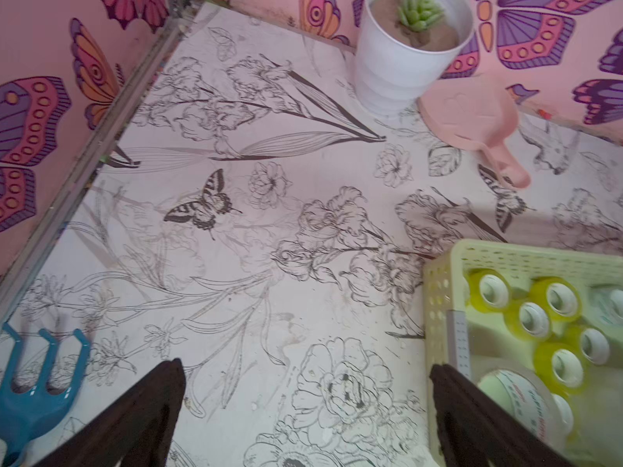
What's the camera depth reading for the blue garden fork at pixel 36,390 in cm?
24.9
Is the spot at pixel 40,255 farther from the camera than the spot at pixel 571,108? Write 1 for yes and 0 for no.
0
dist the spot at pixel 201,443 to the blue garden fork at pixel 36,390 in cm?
16.6
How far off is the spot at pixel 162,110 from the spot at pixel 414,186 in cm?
35.8
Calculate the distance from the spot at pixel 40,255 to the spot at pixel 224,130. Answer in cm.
25.2
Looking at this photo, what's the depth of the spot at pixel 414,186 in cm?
36.1
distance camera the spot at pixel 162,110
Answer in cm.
35.3
